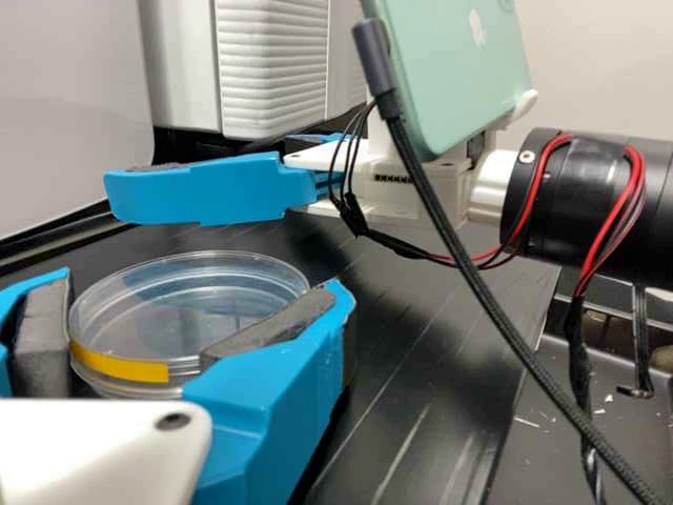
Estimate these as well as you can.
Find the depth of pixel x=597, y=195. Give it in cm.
17.7 centimetres

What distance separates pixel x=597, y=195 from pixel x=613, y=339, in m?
0.343 metres

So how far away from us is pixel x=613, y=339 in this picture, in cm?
45.5 centimetres

